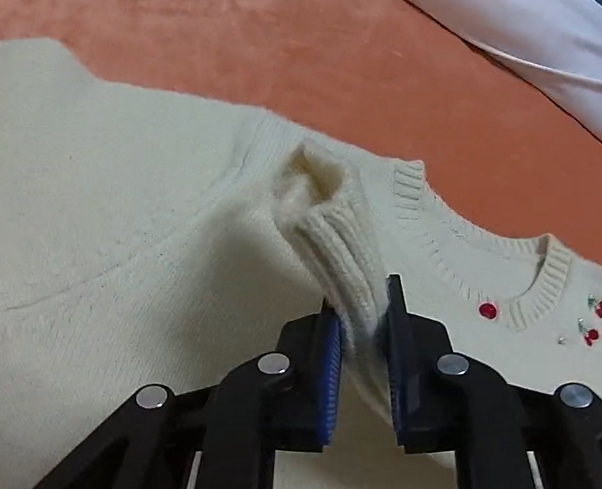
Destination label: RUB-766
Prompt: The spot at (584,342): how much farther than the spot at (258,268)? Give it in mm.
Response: 83

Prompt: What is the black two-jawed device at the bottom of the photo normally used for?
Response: Gripping

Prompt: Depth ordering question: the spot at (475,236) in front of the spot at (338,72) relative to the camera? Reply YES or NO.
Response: YES

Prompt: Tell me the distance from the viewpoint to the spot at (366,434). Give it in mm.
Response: 171

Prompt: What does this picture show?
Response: A black two-jawed gripper pinches a cream knitted sweater with small red decorations, laid on an orange surface.

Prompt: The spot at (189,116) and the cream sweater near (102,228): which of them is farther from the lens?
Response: spot at (189,116)

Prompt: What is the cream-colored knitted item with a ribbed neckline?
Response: It is a sweater.

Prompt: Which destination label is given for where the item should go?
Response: The destination label is RUB-766.

